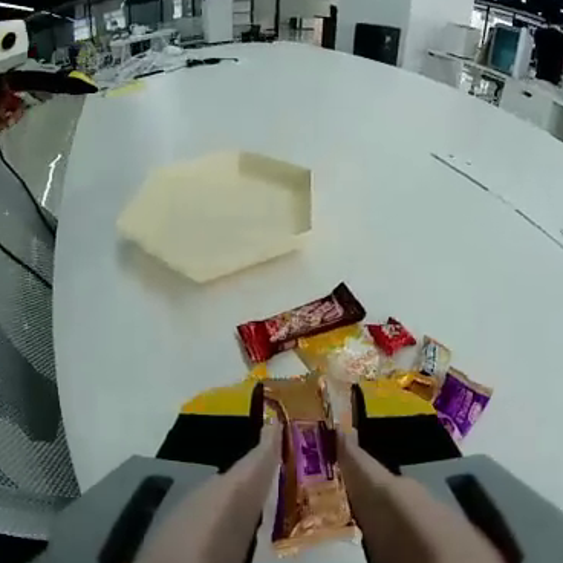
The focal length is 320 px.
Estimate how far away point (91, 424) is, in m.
0.167
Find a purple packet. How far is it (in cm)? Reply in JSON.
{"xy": [462, 400], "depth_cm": 19.0}
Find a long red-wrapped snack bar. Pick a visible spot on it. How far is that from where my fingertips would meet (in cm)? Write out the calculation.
Where the fingertips would meet: pixel (337, 375), depth: about 12.8 cm
Long red-wrapped snack bar: pixel (265, 338), depth: about 22.9 cm
Forward = object depth - fingertip depth = 22.9 - 12.8 = 10.1 cm
Right of the fingertips: about -4.5 cm
Down from the fingertips: about 1.5 cm
Straight-line distance = sqrt(forward^2 + right^2 + down^2) = sqrt(10.1^2 + (-4.5)^2 + 1.5^2) = 11.2 cm
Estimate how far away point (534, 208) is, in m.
0.410
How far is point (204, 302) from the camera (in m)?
0.264
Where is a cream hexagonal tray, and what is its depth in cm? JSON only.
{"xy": [214, 216], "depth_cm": 34.5}
